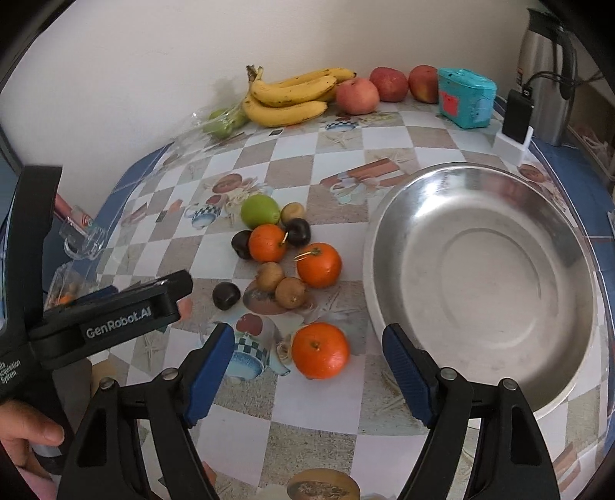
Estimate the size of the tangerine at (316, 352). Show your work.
Real span ≈ 3.8 cm
Edges: (294, 362), (346, 339)
Span in the image = √((346 - 294)² + (362 - 339)²) = 57 px
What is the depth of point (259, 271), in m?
0.200
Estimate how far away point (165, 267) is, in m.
0.272
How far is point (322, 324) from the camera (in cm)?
15.8
